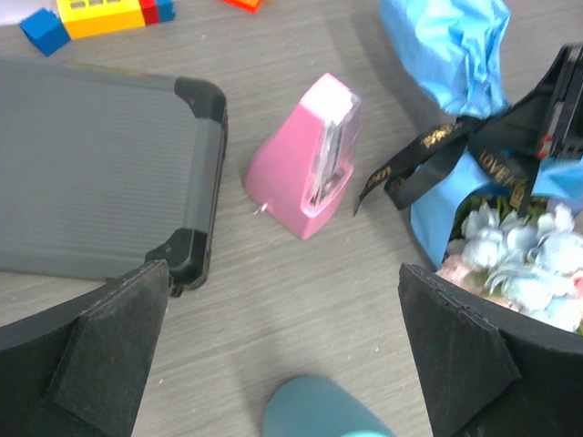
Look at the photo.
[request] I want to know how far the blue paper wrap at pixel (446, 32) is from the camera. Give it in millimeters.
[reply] Measured from the camera, the blue paper wrap is 443 mm away.
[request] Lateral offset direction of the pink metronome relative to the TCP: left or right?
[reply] To grasp the pink metronome, the jaws have to slide right.
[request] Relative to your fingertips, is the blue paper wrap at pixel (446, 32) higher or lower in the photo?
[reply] The blue paper wrap at pixel (446, 32) is higher in the photo.
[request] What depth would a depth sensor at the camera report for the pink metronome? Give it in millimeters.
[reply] The image puts the pink metronome at a depth of 358 mm.
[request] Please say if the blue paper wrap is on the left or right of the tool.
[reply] From the hand's current position, the blue paper wrap is to the right.
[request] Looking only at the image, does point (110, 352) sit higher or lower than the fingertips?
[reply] In the image, point (110, 352) appears lower than the fingertips.
